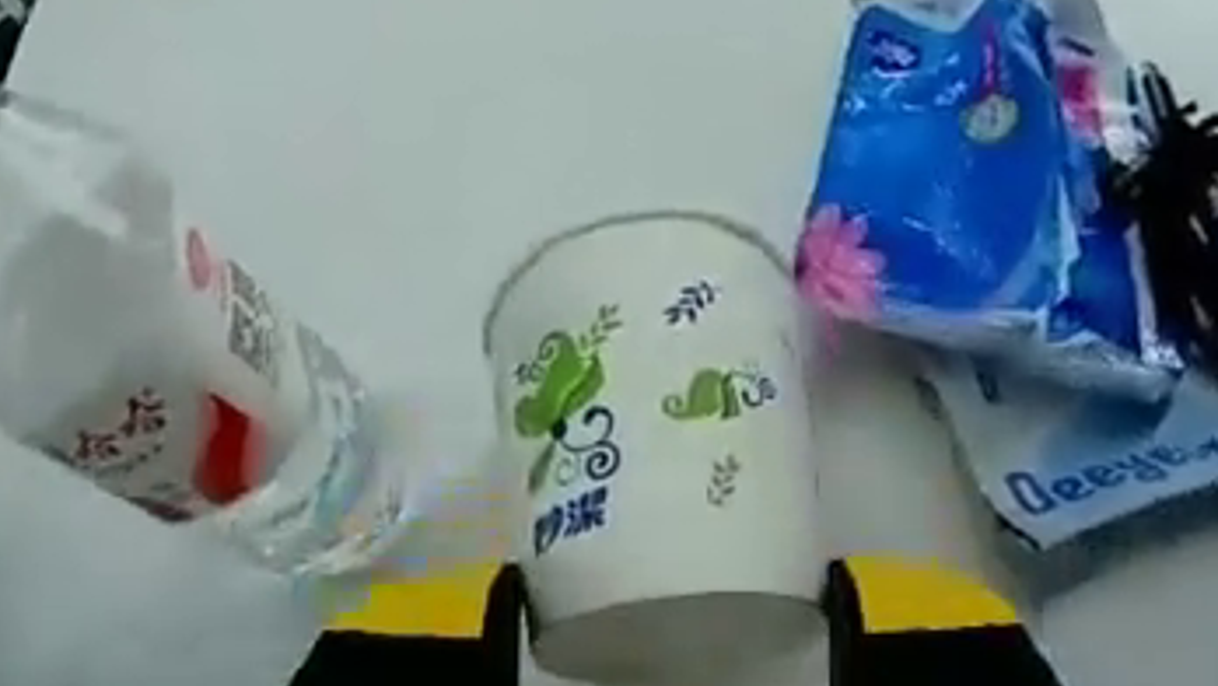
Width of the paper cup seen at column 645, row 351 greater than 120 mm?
No.

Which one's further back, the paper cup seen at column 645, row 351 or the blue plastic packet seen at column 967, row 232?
The blue plastic packet.

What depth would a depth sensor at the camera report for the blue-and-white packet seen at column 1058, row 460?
Roughly 155 mm.

